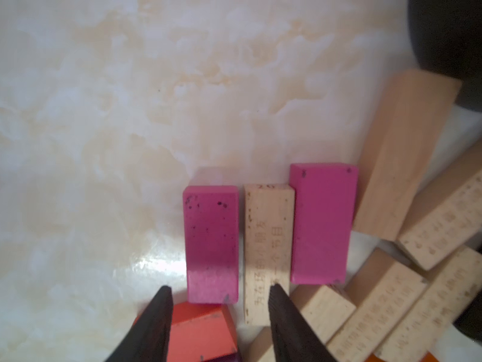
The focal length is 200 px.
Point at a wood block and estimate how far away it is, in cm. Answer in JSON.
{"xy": [268, 237], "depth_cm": 11.0}
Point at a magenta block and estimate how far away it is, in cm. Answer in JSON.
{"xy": [210, 237], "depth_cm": 10.8}
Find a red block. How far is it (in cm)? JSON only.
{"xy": [199, 332], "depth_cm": 12.2}
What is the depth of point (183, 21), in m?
0.102
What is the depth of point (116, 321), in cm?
13.8
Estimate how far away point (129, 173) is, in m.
0.118
